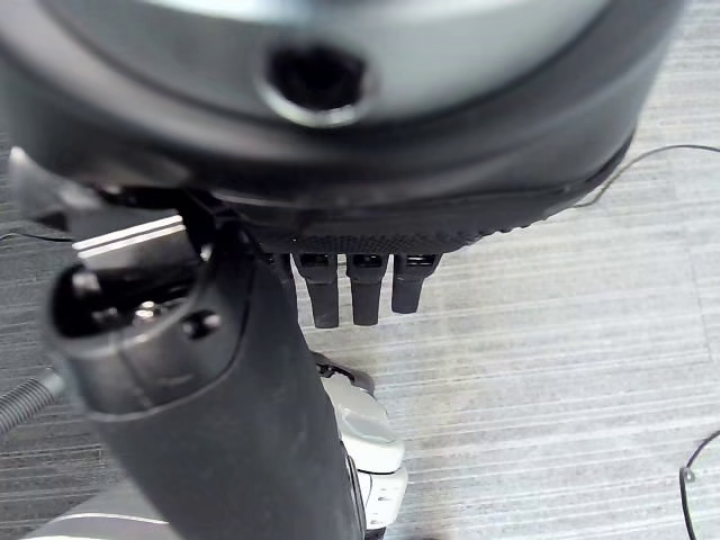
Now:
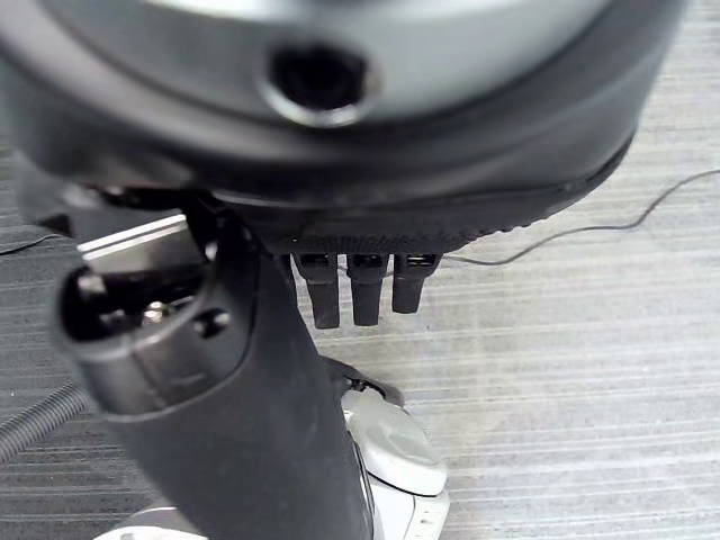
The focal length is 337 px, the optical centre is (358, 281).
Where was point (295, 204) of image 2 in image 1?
on the gripper
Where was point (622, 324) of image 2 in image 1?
[582, 300]
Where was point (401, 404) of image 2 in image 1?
[370, 388]
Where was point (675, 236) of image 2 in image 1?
[630, 213]
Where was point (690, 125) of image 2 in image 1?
hidden
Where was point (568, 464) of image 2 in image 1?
[536, 438]
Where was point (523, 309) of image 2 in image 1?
[487, 290]
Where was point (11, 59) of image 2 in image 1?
on the gripper
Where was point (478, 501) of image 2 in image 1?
[451, 479]
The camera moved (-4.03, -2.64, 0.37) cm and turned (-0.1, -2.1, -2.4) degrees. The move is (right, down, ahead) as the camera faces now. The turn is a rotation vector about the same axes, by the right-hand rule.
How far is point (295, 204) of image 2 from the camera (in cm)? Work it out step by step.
Match in image 1: it moves with the camera, so can't triangulate
Depth: about 6.5 cm
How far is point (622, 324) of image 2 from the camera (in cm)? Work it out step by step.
Match in image 1: (582, 300)
Lens distortion: small
With the camera's turn undone = (582, 300) rotated by (0.1, 2.1, 2.4) degrees = (599, 310)
Shift in x = 599 - 622 = -23 px
Pixels from centre = 599 - 358 = 241 px
Depth = (focal length * move right - pixels from centre * move ahead) / shift = (337 * (-4.03) - 241 * 0.37) / (-23) = (-1358.11 - 89.17) / (-23) = -1447.28 / (-23) = 62.9 cm
